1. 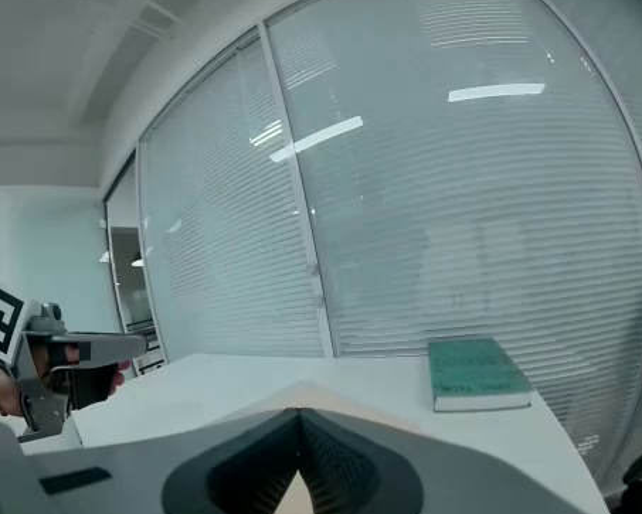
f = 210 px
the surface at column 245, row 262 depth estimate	78 centimetres
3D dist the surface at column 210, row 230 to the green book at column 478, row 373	100 centimetres
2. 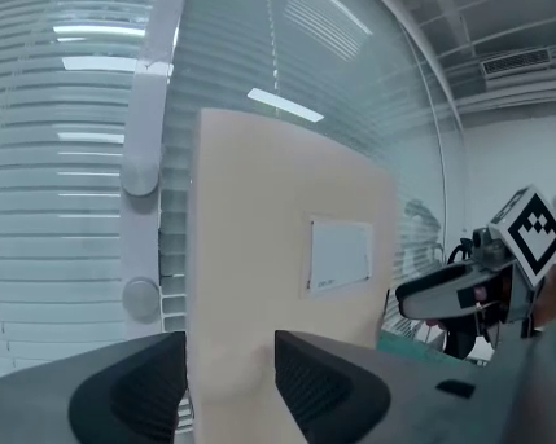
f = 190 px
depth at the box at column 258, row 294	12 centimetres
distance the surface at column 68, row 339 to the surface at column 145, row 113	24 centimetres
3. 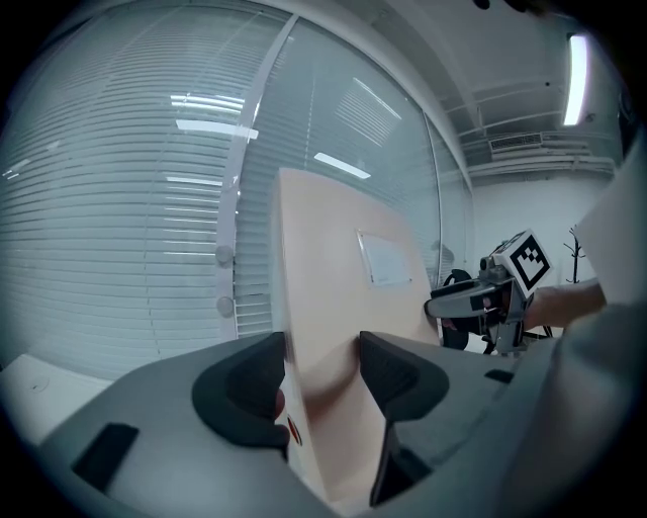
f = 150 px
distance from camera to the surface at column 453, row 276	82 centimetres
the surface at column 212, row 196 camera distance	26 centimetres
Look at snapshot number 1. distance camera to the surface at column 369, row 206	62 centimetres
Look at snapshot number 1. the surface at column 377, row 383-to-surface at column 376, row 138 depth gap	18 centimetres
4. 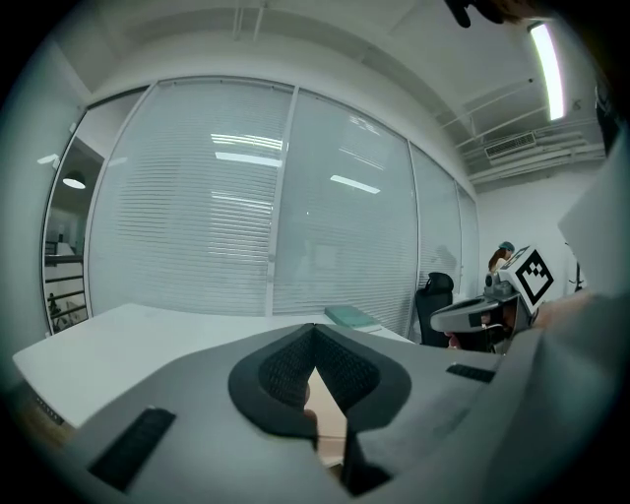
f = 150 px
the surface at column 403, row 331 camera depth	103 centimetres
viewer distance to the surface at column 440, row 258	122 centimetres
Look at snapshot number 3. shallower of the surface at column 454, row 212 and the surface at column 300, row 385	the surface at column 300, row 385
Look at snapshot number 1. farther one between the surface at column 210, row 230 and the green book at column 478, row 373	the surface at column 210, row 230
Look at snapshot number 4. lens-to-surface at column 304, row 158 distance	78 centimetres
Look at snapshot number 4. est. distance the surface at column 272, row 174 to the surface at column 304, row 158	22 centimetres
